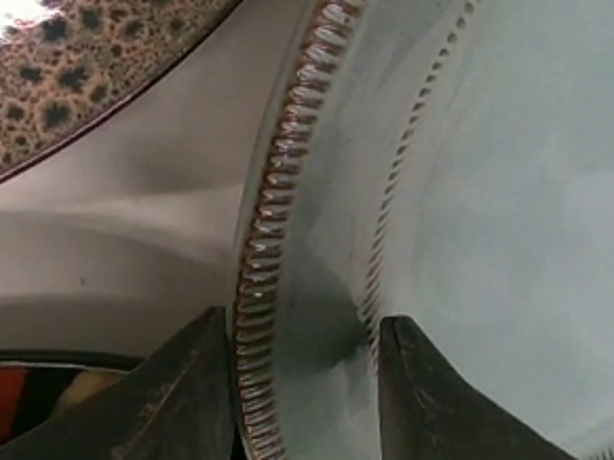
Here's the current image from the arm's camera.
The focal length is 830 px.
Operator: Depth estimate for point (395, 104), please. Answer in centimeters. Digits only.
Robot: 14.2
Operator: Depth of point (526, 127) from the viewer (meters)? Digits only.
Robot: 0.166
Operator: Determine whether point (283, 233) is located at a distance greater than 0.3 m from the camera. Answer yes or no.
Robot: no
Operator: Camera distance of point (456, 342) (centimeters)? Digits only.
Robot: 18.3
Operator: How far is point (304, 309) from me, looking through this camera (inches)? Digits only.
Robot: 5.8
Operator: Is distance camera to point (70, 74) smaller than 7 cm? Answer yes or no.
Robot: no
